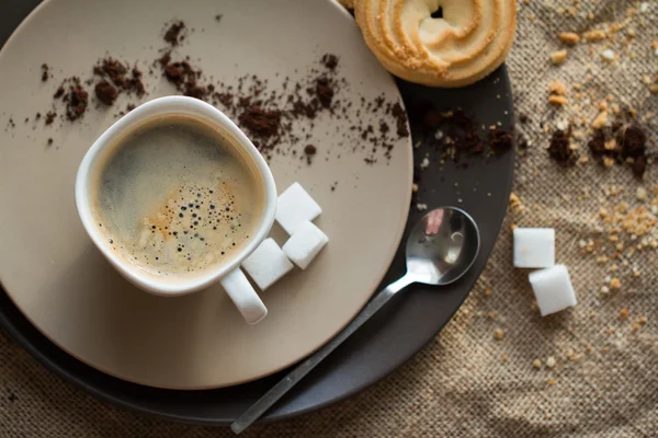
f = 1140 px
Input: Checking: how far is the spoon handle at (318, 357) from the cup handle at (244, 296), in inches? Digits only.
Output: 2.4
Input: Before I pick it up, is the white coffee cup at (216, 272) wider than 2 inches?
Output: Yes.
Input: Give your best guess for how wide the white sugar cube at (296, 208) is. Give it in inches. Digits only.
Output: 0.6
Input: What's the real length of the spoon handle at (318, 357), longest dimension, in inches? Digits only.
Output: 3.7
Input: If I'm looking through this camera, how far away is the white coffee cup at (216, 272), in inches? Digits only.
Output: 16.0
